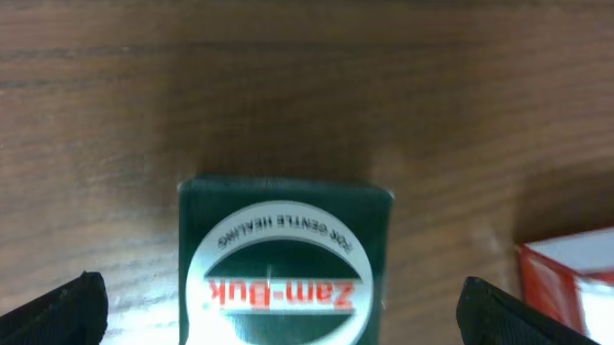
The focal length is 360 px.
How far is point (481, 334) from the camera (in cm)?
8.5
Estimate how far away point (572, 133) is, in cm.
13.4
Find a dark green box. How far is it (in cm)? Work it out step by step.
Pixel: (282, 236)
Edge pixels: (179, 274), (382, 277)
Apparent size = sqrt((382 - 179)^2 + (277 - 274)^2) = 203 px
Real size: about 6.0 cm
Depth = focal length * real size / apparent size = 360 * 6.0 / 203 = 10.6 cm
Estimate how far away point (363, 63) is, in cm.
12.6
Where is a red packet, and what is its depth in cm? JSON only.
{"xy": [578, 267], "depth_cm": 11.1}
